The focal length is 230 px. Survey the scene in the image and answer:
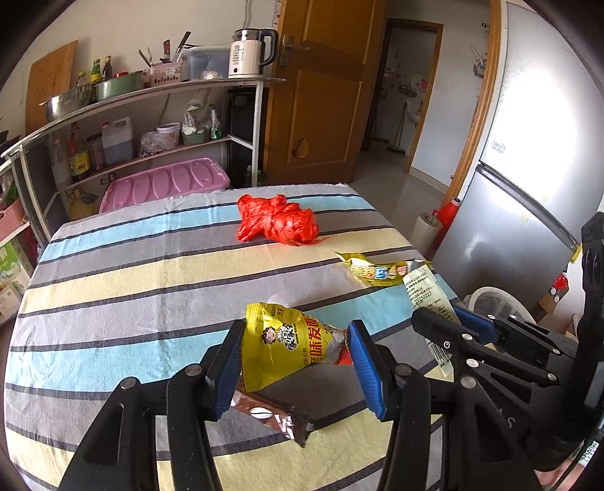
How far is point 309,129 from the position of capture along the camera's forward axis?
3.777ft

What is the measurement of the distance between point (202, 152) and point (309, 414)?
4.162 ft

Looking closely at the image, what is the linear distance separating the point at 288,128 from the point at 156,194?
2.478 feet

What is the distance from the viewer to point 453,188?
3.454 feet

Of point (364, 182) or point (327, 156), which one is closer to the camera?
point (327, 156)

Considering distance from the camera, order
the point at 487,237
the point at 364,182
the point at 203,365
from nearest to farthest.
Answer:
1. the point at 203,365
2. the point at 487,237
3. the point at 364,182

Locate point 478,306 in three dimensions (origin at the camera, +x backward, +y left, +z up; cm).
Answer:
(-34.1, -34.2, -8.0)

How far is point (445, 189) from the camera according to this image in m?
2.002

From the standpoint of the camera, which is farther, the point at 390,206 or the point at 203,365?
the point at 390,206

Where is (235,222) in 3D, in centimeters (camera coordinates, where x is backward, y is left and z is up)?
(-29.9, 8.6, 5.6)

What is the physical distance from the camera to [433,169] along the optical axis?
2038mm

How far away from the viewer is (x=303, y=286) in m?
0.233

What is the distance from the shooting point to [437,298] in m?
0.143

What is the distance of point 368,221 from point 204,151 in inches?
43.04

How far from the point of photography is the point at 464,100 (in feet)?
4.485

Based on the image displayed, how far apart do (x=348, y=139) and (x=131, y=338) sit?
1589mm

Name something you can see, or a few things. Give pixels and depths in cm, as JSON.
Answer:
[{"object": "yellow packet", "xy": [287, 343], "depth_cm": 10.3}]

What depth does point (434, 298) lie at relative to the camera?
0.144 metres
